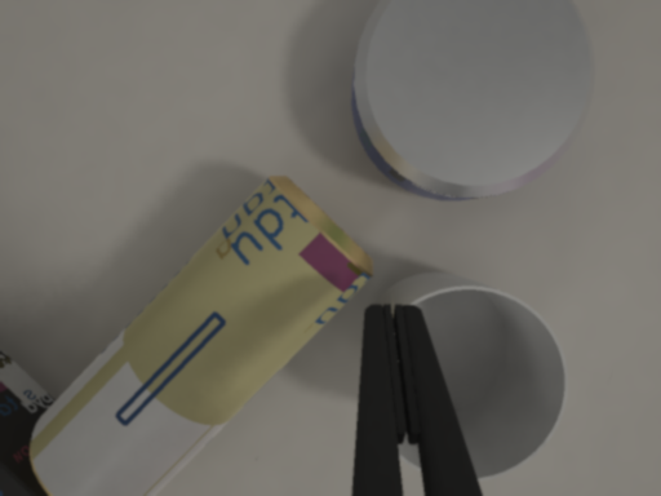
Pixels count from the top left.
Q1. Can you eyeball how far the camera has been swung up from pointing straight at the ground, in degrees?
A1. 4

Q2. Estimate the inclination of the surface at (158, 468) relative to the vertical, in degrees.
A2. 47

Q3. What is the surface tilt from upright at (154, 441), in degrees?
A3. 67

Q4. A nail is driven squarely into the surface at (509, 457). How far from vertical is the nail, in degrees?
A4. 90

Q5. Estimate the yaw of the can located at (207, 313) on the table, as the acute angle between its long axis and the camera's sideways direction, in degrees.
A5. 46

